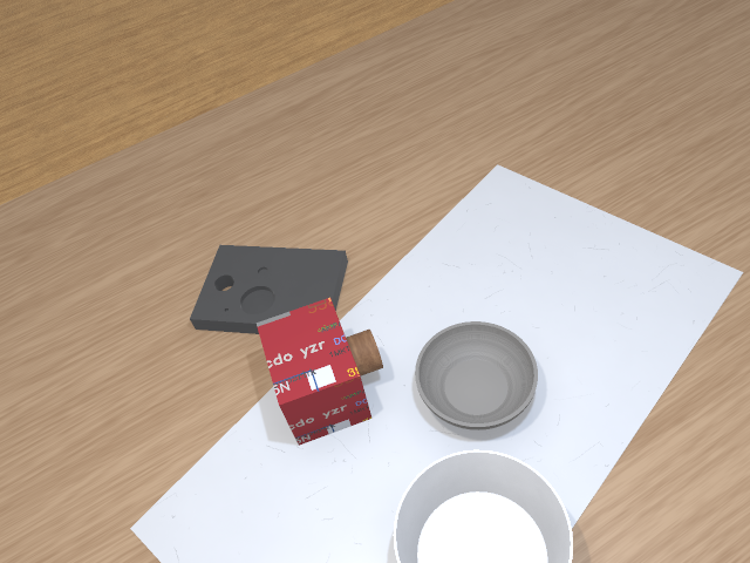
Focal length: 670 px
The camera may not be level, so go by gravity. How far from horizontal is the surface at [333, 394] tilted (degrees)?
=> 90
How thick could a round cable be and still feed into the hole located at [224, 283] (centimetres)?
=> 2.1
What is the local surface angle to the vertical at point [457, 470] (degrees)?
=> 13
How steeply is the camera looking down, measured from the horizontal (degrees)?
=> 51
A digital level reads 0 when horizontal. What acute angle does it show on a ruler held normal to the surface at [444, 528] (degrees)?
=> 90
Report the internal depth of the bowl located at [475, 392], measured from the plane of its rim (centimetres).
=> 2.6
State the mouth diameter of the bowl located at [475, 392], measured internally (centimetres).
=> 9.8
